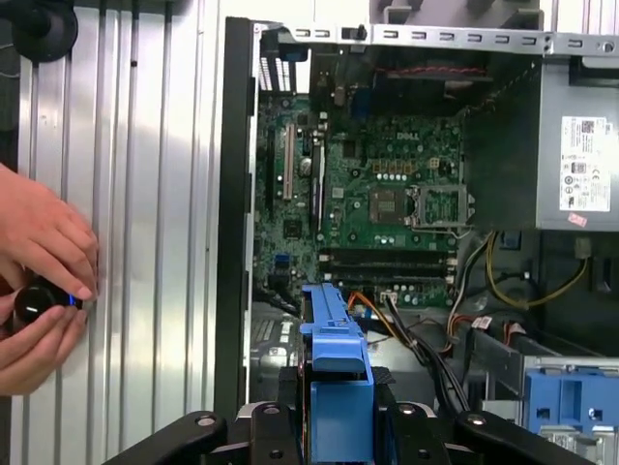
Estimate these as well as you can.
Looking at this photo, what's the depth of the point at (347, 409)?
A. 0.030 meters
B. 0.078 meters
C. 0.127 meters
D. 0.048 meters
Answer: C
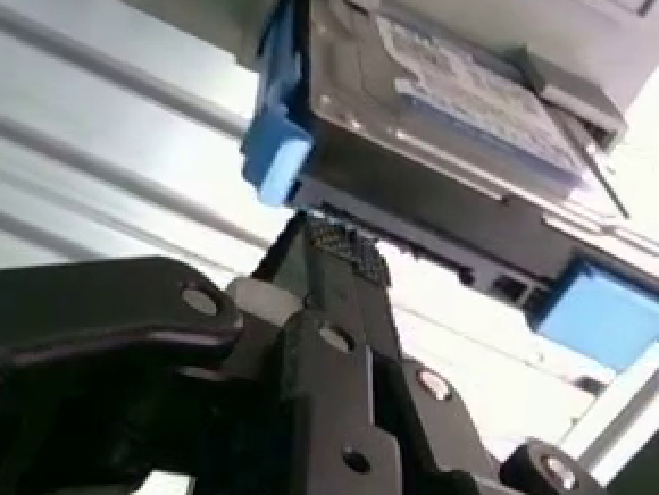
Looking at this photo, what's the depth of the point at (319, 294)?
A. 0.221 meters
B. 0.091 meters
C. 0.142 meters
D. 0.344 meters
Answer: C
